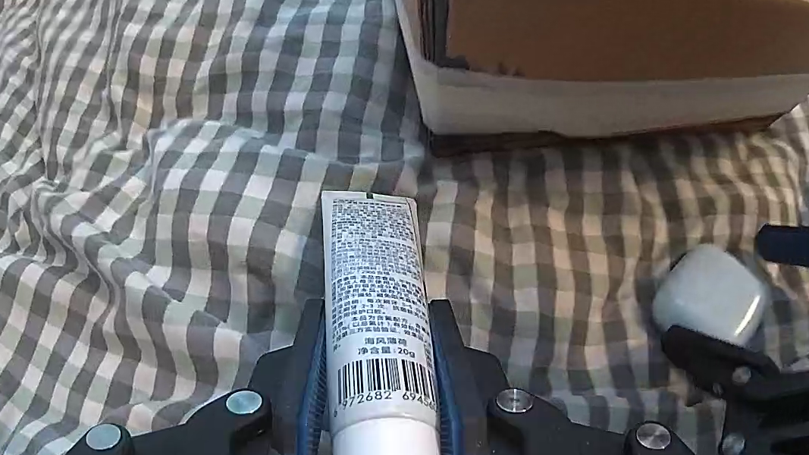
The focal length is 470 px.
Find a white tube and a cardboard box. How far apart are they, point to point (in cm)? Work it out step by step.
White tube: at (377, 325), depth ≈ 9.7 cm
Cardboard box: at (516, 54), depth ≈ 13.5 cm
Difference across the image ≈ 8.3 cm
Depth difference = 13.5 − 9.7 = 3.8 cm
Distance = √(difference across the image² + depth difference²) = √(8.3² + 3.8²) = 9.1 cm
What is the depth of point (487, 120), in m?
0.173
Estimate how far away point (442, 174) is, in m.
0.189
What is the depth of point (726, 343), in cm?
13.1
